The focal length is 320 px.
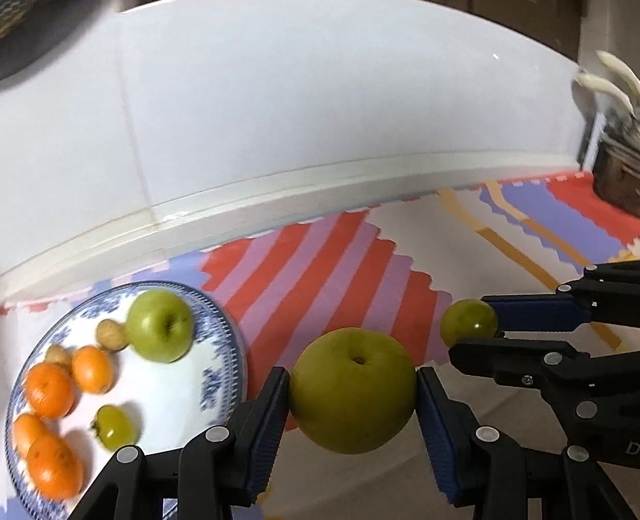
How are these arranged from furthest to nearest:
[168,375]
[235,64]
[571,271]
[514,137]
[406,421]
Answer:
[514,137], [571,271], [235,64], [168,375], [406,421]

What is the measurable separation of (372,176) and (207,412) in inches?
10.86

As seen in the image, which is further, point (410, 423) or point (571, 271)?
point (571, 271)

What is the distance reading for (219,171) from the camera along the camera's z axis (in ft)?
0.91

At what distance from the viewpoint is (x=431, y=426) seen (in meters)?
0.09

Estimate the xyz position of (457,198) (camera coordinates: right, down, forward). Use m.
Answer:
(0.169, -0.079, 0.364)

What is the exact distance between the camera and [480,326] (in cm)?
13.0

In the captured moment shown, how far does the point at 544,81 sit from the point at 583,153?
23.3cm

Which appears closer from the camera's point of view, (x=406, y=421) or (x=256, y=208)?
(x=406, y=421)

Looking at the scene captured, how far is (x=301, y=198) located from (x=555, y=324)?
24.6 centimetres

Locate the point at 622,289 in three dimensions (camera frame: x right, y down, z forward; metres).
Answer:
(0.139, 0.009, 0.097)

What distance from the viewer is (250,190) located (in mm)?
298

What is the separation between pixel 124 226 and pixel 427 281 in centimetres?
28.1

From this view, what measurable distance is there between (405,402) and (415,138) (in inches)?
12.20

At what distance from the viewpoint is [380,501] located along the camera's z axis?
121 mm

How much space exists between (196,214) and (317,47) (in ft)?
0.62

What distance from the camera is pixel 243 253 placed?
293mm

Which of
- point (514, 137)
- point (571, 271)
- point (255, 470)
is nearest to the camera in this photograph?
point (255, 470)

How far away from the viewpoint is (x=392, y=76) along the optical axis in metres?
0.28

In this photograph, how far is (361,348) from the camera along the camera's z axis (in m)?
0.11

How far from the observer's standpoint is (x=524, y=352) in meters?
0.10

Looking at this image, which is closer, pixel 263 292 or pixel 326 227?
pixel 263 292

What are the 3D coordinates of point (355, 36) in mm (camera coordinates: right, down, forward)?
(27, -212, 244)
